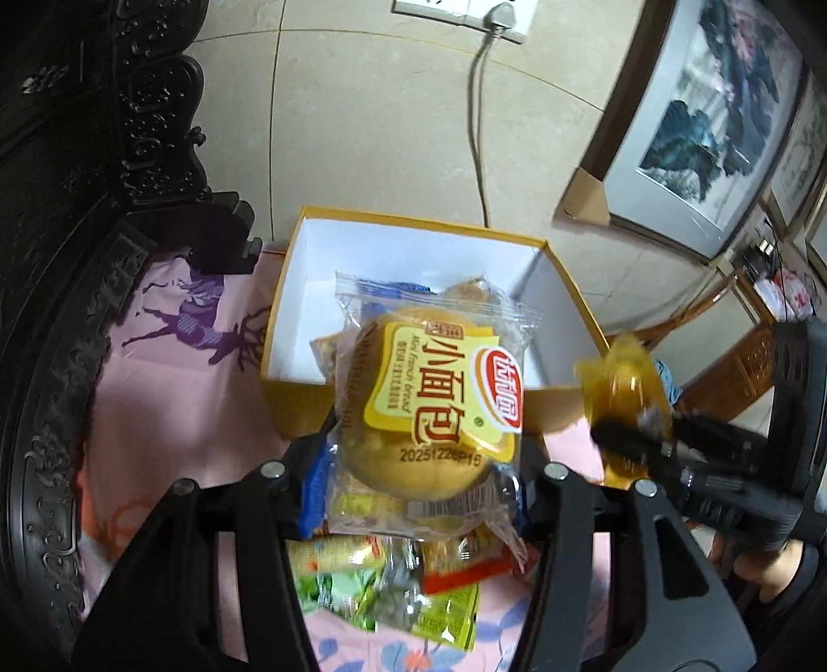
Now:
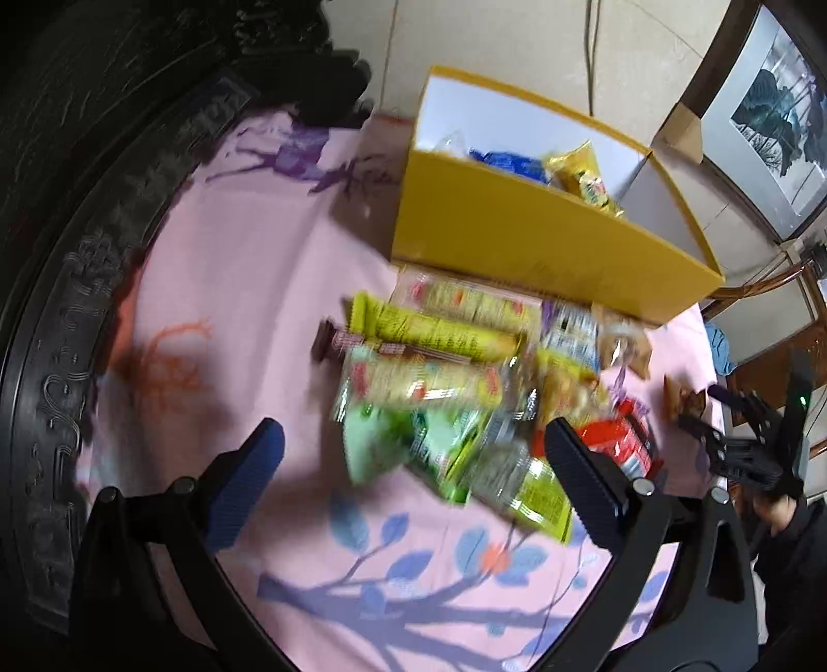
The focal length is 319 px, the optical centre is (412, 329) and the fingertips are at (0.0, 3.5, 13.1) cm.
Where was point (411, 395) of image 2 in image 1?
[307, 569]
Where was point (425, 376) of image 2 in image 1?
[315, 554]
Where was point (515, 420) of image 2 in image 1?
[407, 567]
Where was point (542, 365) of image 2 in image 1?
[421, 526]
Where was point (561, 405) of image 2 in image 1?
[439, 557]
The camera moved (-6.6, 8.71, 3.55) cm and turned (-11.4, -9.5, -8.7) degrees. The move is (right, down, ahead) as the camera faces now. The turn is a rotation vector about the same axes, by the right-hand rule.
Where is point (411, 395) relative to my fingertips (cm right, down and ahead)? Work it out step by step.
In image 1: (307, 569)
Lens distortion: too large to triangulate
Estimated depth ≈ 17.9 cm
Right of the camera = (x - centre x) · depth / focal length = (411 - 412) · 17.9 / 319 = -0.1 cm
Down from the camera = (y - centre y) · depth / focal length = (395 - 329) · 17.9 / 319 = 3.7 cm
Offset = (right, down, depth) - fingertips = (-0.1, 3.7, 17.9) - (0.0, 3.5, 13.1) = (-0.1, 0.2, 4.8) cm
If I closed now, would that point be between the fingertips? no
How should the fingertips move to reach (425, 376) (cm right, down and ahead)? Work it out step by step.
In image 1: (315, 554)
Lens distortion: too large to triangulate
Estimated depth ≈ 18.3 cm
Right of the camera = (x - centre x) · depth / focal length = (425 - 412) · 18.3 / 319 = 0.7 cm
Down from the camera = (y - centre y) · depth / focal length = (376 - 329) · 18.3 / 319 = 2.7 cm
Offset = (right, down, depth) - fingertips = (0.7, 2.7, 18.3) - (0.0, 3.5, 13.1) = (0.7, -0.8, 5.2) cm
If I closed now, would that point be between the fingertips? no
